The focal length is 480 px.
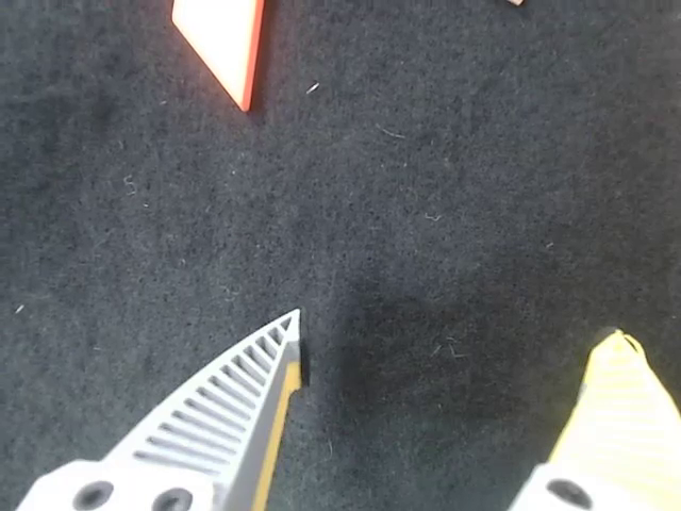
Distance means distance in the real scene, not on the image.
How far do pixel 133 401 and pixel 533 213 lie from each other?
0.131 m

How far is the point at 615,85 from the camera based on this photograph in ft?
0.456

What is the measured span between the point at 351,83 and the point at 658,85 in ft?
0.287

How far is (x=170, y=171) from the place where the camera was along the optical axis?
5.97 inches

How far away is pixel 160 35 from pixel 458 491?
164 mm

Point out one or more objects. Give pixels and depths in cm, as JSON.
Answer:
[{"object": "orange triangle", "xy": [225, 44], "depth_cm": 14.9}]

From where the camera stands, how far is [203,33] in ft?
0.492

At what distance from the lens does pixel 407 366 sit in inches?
5.49

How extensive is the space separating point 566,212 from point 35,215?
0.532 ft

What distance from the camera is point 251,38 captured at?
0.484 ft

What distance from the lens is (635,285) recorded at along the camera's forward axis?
13.5cm

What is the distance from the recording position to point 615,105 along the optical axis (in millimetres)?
139

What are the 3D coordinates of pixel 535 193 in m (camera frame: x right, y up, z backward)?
(0.059, 0.016, -0.139)

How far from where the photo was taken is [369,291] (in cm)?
14.2

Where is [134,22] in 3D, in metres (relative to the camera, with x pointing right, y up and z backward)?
(-0.063, 0.073, -0.157)
